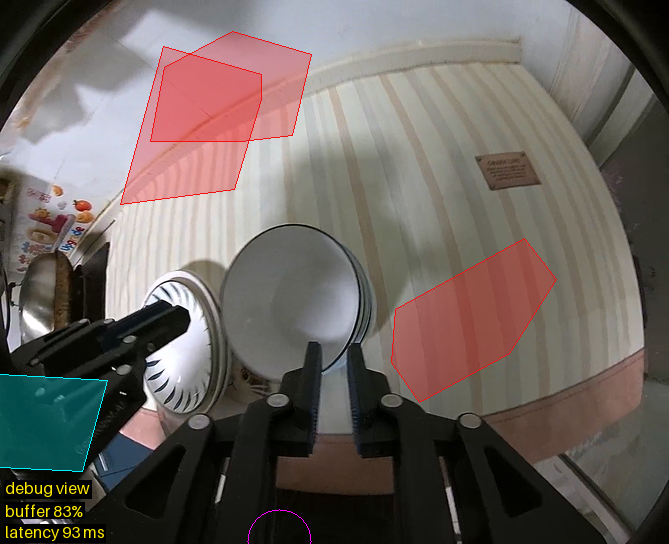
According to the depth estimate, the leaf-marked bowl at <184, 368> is 11.4 inches from the camera.
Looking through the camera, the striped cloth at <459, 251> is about 9.1 inches away.
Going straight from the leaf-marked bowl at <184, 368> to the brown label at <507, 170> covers 18.1 inches.
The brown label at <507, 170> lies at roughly 8.6 inches from the camera.
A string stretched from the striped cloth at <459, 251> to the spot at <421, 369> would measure 4.7 inches.
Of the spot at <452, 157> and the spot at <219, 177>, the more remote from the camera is the spot at <219, 177>.
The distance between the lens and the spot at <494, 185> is 8.8 inches.
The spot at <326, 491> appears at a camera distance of 9.2 inches.
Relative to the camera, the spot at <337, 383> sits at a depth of 9.9 inches.
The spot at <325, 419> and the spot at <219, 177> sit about 14.3 inches from each other.
